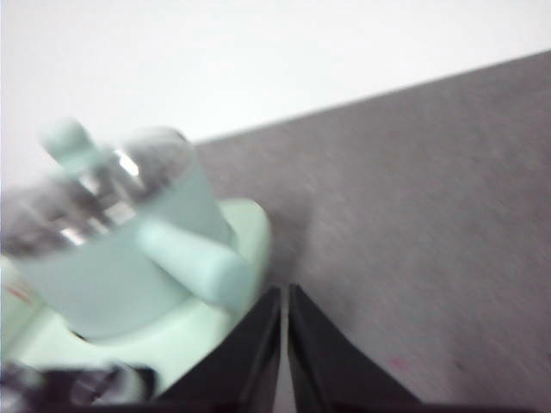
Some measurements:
In camera coordinates, the spot at pixel 424,231 has a depth of 34 centimeters.
As for the spot at pixel 26,133 and the spot at pixel 225,160, the farther away is the spot at pixel 26,133.
The real-world distance between the spot at pixel 193,276 and the spot at pixel 195,84 is approximately 62 centimeters.
The spot at pixel 26,133 and the spot at pixel 225,160 sit about 55 centimeters from each other.
The camera sees the spot at pixel 195,84 at a depth of 75 centimeters.
The straight-line distance between the spot at pixel 424,231 and the spot at pixel 473,327 is 11 centimeters.
From the lens, the spot at pixel 94,77 is about 78 centimeters away.
